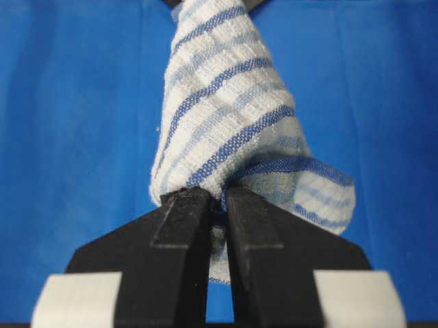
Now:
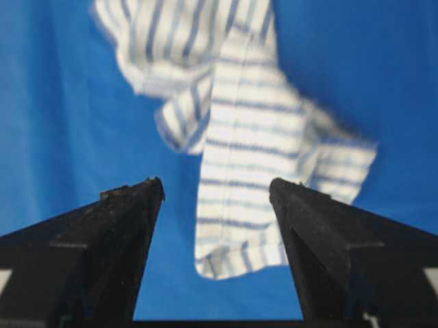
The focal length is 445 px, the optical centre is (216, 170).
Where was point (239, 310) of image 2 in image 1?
out of view
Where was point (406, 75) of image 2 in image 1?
[352, 239]
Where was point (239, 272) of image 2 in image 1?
out of view
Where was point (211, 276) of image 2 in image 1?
out of view
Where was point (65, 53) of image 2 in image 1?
[139, 201]
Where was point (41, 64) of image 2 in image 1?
[123, 206]
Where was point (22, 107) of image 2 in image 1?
[107, 231]
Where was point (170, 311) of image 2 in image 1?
out of view
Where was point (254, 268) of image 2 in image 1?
out of view
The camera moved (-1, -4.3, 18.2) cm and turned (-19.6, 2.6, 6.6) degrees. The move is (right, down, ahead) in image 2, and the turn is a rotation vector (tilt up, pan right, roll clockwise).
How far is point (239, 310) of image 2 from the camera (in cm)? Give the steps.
Same point in image 1: out of view, so can't triangulate
Depth ≈ 31.5 cm
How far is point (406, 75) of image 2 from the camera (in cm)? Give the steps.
Same point in image 1: (352, 239)
Lens distortion: small
Without the rotation = (352, 239) rotated by (19.6, -2.6, -6.6) degrees = (330, 71)
Shift in x = 330 - 406 = -76 px
Pixels from centre = 330 - 216 = 114 px
Depth = (focal length × move right - pixels from centre × move ahead) / shift = (445 × (-1) - 114 × 18.2) / (-76) = (-445 - 2074.8) / (-76) = -2519.8 / (-76) = 33.2 cm
